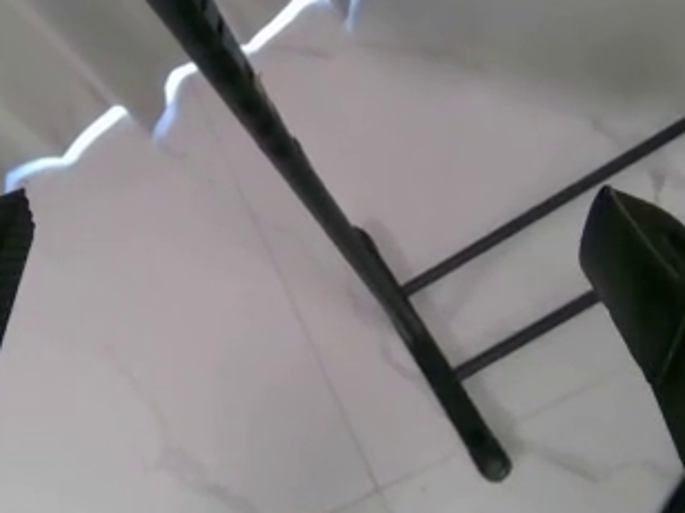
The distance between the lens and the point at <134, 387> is one hundred fifteen centimetres.
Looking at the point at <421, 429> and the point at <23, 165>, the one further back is the point at <23, 165>.
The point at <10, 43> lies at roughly one hundred thirteen centimetres from the camera.
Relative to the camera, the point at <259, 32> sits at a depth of one hundred thirty-six centimetres.
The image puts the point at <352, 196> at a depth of one hundred eighteen centimetres.
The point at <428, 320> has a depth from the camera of one hundred seven centimetres.
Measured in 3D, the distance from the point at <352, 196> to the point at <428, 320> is twenty-five centimetres.
